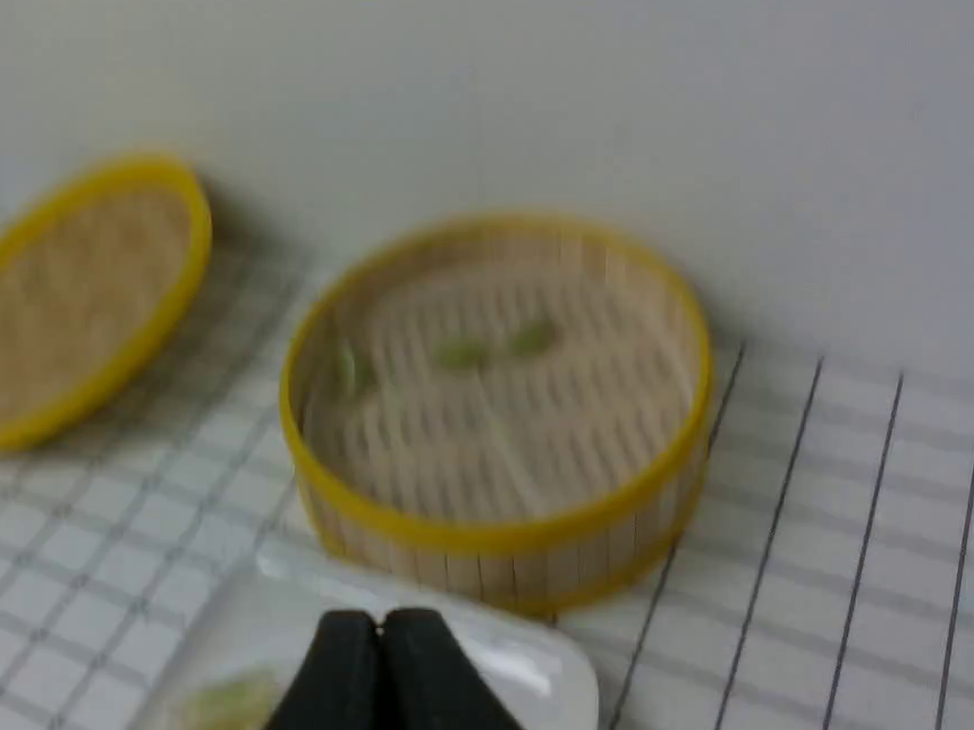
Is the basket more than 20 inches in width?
no
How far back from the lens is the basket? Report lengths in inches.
21 inches
